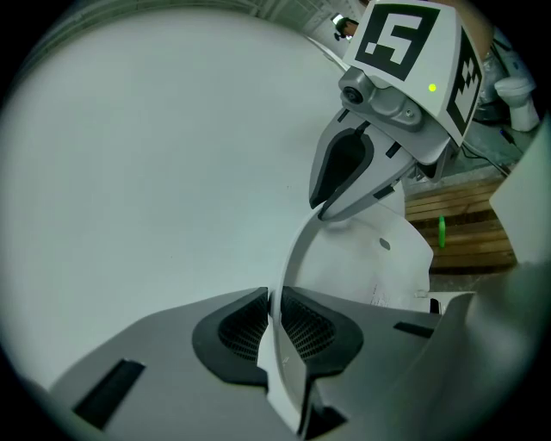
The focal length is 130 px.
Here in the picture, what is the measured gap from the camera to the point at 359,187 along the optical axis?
9.2cm

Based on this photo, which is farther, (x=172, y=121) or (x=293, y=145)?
(x=293, y=145)

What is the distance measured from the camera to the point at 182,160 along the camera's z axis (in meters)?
0.147

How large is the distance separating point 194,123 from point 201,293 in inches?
9.79

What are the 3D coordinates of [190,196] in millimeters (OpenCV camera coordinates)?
(-109, -32, 150)

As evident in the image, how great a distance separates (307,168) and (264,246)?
18.0 cm

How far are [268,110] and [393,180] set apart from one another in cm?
27.9

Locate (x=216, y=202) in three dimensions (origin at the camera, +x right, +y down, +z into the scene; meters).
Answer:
(-0.078, -0.025, 0.166)

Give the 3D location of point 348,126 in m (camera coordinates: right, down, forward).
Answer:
(0.068, -0.088, 0.095)

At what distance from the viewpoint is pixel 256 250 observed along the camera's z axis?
0.605 ft

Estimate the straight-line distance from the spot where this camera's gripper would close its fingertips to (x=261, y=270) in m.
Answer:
0.081

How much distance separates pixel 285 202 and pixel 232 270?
13.5cm

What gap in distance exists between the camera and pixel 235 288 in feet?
0.537

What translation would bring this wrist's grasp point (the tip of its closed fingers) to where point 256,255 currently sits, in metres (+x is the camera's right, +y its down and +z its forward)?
(-0.034, -0.004, 0.074)

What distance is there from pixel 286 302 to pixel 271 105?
0.355 meters

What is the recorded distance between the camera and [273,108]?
0.236 m

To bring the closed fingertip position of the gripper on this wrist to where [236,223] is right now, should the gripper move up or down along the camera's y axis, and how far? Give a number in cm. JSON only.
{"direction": "up", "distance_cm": 5.0}

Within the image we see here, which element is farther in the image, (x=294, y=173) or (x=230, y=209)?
(x=294, y=173)

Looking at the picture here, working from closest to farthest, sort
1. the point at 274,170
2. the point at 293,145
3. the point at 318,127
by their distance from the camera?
the point at 274,170 < the point at 293,145 < the point at 318,127

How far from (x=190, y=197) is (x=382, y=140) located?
207mm

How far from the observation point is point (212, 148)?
0.169 meters

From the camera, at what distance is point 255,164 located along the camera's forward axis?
200 mm

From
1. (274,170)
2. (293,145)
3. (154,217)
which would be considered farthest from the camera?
(293,145)

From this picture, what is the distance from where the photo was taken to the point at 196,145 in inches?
6.21

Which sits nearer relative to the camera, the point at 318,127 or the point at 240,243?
the point at 240,243

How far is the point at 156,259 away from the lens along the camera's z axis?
0.399 ft

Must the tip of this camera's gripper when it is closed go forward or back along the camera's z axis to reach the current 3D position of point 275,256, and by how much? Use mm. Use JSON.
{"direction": "forward", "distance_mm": 87}
